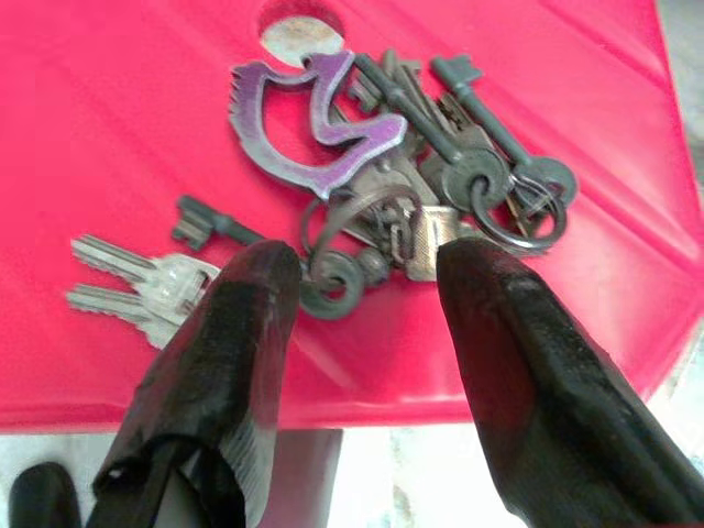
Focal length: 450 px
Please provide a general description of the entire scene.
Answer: A bunch of keys with metal rings and a purple bird-shaped fob lies on a bright red surface with a round hole. Two dark gripper fingers extend from the bottom of the view towards the keys, with a gap between them. A pale floor is visible beyond the edges of the red surface.
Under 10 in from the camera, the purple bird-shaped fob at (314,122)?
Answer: Yes.
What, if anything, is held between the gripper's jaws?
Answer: Nothing appears to be gripped; the jaws are open.
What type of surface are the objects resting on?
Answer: The objects are resting on a bright red, plastic-looking surface that has a round hole in it.
